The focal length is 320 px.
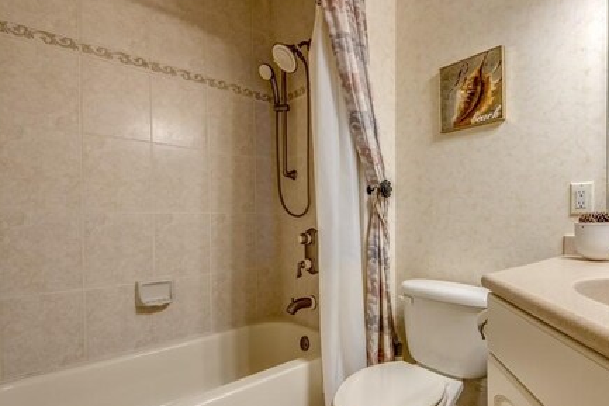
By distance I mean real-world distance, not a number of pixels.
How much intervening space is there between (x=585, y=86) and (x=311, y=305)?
1437mm

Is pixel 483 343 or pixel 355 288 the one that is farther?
pixel 355 288

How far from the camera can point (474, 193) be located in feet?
3.98

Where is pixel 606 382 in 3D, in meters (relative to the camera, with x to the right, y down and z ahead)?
(0.37, 0.22, 0.31)

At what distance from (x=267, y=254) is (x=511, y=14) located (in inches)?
64.6

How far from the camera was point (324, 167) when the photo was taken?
1317mm

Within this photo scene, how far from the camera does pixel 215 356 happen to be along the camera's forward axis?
167 cm

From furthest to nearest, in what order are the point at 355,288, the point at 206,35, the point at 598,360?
1. the point at 206,35
2. the point at 355,288
3. the point at 598,360

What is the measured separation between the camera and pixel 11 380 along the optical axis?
1.34 metres

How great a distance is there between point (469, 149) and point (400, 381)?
0.95 meters

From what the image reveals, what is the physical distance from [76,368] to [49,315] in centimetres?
24

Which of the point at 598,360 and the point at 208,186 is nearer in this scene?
the point at 598,360

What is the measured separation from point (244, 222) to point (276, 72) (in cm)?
87

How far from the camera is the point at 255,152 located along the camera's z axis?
1944 millimetres

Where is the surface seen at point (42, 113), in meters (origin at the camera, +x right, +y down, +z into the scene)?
(-0.99, -0.33, 1.48)

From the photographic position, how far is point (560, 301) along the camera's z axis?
43 centimetres

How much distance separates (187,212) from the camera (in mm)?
1723

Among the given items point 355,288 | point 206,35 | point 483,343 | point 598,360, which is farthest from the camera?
point 206,35

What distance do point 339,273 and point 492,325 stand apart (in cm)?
71

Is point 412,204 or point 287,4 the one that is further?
point 287,4

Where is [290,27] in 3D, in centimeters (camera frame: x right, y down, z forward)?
(-4, -95, 189)

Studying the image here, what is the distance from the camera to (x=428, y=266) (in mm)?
1352

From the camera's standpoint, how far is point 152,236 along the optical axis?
5.37 feet
